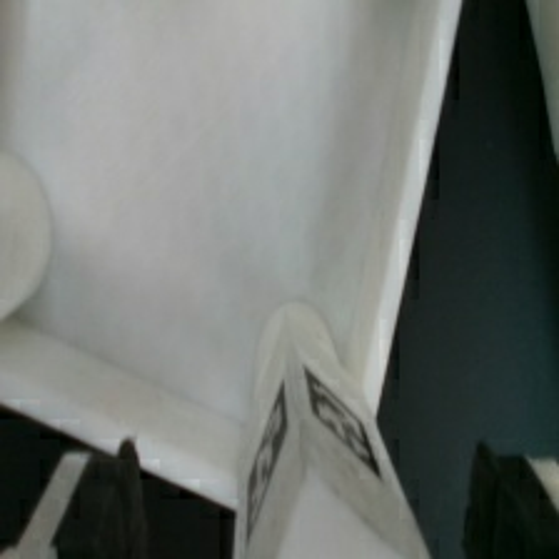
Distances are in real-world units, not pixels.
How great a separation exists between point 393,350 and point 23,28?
0.158m

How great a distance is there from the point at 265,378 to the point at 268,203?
39mm

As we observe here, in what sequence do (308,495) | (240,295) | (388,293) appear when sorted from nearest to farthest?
(308,495), (388,293), (240,295)

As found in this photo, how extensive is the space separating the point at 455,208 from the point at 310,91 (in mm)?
65

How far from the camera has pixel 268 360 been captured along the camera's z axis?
149 millimetres

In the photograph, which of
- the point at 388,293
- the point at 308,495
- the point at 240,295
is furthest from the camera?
the point at 240,295

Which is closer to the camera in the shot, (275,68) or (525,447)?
(275,68)

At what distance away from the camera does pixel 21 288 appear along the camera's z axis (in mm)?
130

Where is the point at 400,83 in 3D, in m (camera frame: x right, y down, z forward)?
(0.044, -0.041, 0.149)

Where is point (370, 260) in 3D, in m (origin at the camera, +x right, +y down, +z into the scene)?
(0.034, -0.003, 0.152)

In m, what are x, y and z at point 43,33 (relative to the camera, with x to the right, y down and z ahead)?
(-0.088, -0.050, 0.145)

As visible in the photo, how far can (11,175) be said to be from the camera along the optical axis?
14.4cm

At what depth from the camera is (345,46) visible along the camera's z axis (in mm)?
149

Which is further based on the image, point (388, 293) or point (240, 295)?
point (240, 295)

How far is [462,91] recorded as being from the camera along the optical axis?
154 millimetres

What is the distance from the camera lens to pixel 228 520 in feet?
0.561

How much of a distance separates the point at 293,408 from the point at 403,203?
59 millimetres

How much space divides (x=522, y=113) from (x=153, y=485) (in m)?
0.173

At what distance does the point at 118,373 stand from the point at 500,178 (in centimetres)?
16.0

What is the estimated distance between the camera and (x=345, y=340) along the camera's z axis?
0.524ft

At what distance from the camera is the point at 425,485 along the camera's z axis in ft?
0.575

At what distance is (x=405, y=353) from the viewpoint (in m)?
0.167

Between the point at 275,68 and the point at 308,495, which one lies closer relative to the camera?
the point at 308,495
